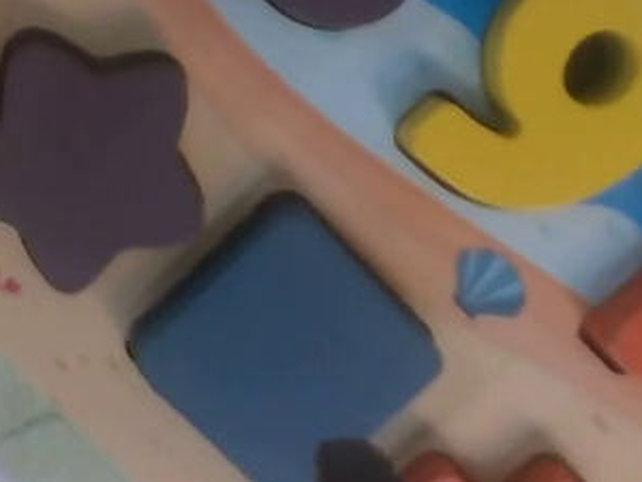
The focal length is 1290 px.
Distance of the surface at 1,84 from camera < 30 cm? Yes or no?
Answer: Yes
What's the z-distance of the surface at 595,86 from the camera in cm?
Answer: 18.4 cm
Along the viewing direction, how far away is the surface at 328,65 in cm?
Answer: 18.1 cm
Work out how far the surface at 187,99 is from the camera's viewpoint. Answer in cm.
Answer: 17.4 cm
